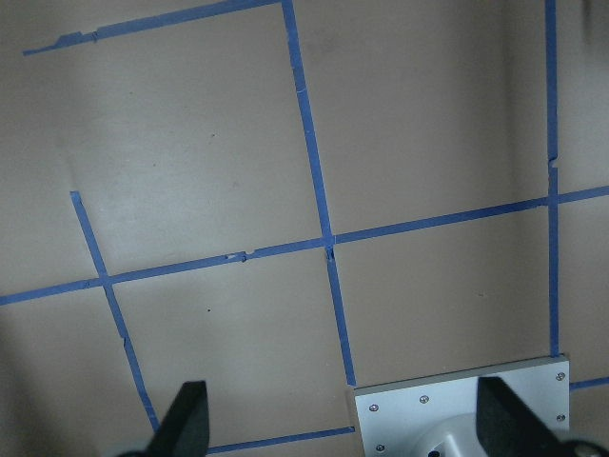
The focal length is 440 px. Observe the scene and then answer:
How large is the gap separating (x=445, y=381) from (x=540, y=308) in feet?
0.45

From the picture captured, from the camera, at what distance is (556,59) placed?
416mm

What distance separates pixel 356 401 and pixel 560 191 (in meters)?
0.32

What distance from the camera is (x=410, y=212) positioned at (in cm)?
46.1

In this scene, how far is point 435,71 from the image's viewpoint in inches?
16.46

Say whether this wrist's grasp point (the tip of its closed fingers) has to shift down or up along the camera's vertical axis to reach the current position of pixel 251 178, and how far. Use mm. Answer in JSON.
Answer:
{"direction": "up", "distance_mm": 108}

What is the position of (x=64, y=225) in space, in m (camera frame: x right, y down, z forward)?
(-0.252, -0.003, 0.460)

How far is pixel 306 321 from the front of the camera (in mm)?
499

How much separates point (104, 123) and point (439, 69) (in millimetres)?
325

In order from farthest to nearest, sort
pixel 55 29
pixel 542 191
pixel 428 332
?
pixel 428 332, pixel 542 191, pixel 55 29

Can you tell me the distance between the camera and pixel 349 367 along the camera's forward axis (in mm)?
519

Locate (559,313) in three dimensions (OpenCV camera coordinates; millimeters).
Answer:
(287, 96, 500)

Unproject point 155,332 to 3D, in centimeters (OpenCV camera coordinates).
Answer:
(-17.1, 11.8, 50.1)

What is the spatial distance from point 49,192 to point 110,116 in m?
0.10

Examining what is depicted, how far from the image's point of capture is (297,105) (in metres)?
0.43

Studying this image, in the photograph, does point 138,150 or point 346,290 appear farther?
point 346,290

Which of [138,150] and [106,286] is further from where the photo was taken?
[106,286]

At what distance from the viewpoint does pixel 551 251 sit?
1.563 feet

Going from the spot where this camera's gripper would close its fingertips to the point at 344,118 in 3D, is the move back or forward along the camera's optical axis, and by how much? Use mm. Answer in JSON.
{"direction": "forward", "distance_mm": 270}

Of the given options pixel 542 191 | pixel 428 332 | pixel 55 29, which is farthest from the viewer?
pixel 428 332

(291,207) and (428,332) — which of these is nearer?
(291,207)

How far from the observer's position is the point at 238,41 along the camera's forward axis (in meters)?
0.41

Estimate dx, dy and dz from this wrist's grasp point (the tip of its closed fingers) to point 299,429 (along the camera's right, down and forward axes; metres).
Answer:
(-0.021, 0.191, 0.386)

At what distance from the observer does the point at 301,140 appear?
43.6 cm

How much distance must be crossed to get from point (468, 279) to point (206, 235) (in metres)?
0.29

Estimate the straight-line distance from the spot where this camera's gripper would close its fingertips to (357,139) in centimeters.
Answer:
31.5

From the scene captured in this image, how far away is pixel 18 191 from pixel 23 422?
29.3 cm
